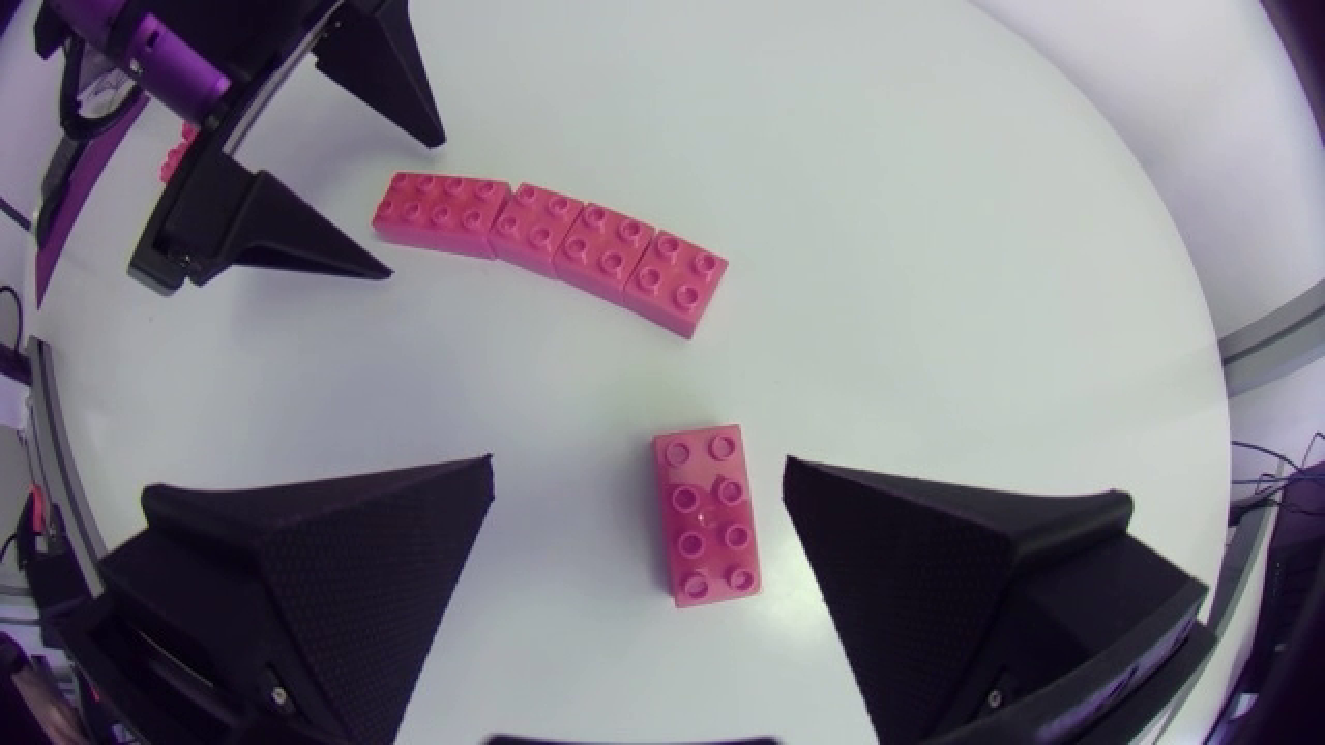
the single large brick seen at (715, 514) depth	6in
